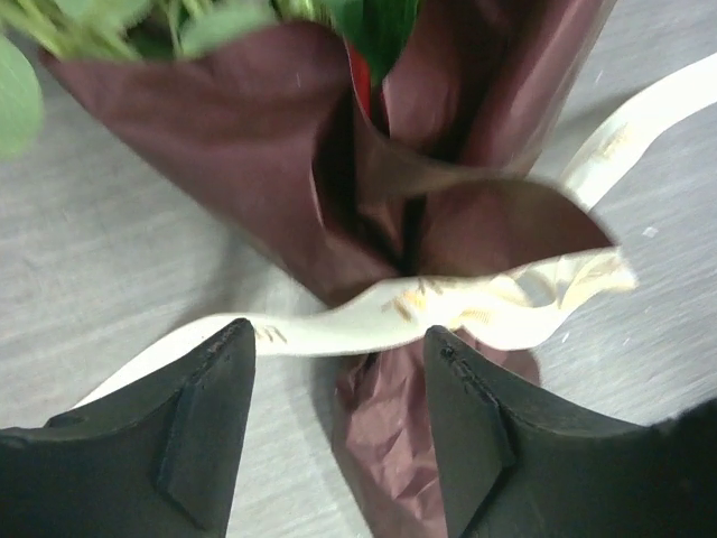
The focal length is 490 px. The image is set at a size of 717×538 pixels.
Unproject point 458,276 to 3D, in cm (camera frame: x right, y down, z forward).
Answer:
(2.9, 0.2, 14.1)

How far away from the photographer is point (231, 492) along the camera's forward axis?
0.12 meters

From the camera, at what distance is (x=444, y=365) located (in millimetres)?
113

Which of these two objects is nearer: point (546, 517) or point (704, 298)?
point (546, 517)

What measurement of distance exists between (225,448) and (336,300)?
61 millimetres

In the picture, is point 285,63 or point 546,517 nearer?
point 546,517

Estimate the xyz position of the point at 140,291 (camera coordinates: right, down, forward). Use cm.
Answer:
(-9.0, 1.0, 19.7)

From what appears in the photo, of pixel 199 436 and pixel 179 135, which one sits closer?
pixel 199 436

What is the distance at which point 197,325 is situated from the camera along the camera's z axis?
210 mm

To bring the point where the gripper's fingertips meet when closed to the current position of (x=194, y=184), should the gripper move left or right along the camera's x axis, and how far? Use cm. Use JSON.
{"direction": "left", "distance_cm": 4.2}

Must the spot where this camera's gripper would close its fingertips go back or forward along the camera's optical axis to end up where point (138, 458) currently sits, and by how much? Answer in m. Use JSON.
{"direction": "back", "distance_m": 0.085}

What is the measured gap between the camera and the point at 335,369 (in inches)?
9.49

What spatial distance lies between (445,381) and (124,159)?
0.470 feet

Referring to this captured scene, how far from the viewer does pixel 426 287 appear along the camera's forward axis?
148 millimetres

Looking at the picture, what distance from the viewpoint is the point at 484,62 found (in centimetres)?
13.8

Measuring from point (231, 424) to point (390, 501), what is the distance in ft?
0.49

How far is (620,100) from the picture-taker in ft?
0.80

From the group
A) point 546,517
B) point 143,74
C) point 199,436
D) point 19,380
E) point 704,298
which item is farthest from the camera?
point 704,298

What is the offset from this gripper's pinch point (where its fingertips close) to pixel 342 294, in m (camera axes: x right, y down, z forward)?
(0.002, -0.011, 0.005)

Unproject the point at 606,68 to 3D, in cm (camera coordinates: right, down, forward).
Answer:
(11.9, -9.6, 23.4)

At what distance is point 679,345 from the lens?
323 millimetres

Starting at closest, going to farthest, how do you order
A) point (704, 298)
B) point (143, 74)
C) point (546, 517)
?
point (546, 517) < point (143, 74) < point (704, 298)

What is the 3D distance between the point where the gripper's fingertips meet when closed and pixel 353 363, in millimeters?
81

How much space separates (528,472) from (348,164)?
0.337 feet

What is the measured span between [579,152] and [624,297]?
100 mm

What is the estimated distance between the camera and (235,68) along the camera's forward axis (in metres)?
0.13

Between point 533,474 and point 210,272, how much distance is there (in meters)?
0.17
